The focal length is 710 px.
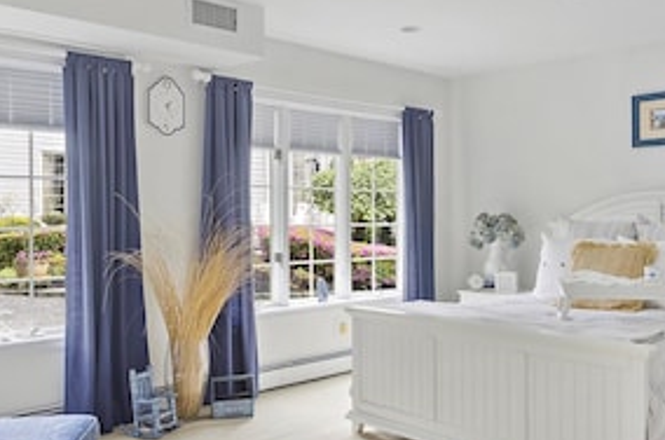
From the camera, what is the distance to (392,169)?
5.90 meters

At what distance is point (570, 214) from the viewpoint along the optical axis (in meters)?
5.24

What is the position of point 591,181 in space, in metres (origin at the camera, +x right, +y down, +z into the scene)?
(1.91, -0.28, 5.14)

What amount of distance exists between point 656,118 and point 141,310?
11.8 feet

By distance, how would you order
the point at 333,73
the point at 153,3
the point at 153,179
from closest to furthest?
the point at 153,3 → the point at 153,179 → the point at 333,73

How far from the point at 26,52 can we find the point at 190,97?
0.97 m

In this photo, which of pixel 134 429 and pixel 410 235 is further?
pixel 410 235

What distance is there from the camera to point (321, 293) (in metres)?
5.31

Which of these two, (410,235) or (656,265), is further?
(410,235)

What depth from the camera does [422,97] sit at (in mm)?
5916

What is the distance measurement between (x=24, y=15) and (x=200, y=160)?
1.43 metres

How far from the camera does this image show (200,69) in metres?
4.45

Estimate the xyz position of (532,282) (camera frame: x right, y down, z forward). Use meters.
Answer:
(1.59, 0.49, 5.53)

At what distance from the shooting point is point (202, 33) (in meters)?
3.87

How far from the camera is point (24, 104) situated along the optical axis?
13.1ft

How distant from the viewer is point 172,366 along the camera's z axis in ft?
14.2

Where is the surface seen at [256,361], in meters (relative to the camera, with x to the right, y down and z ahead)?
(-0.49, 0.92, 4.65)

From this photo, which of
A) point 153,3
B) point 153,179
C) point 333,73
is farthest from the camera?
point 333,73

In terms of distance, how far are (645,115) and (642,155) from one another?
0.27 metres

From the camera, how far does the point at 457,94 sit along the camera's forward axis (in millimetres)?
6114

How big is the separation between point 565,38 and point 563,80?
25.8 inches

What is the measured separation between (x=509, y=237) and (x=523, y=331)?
2.44 meters

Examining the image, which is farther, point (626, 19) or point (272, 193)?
point (272, 193)
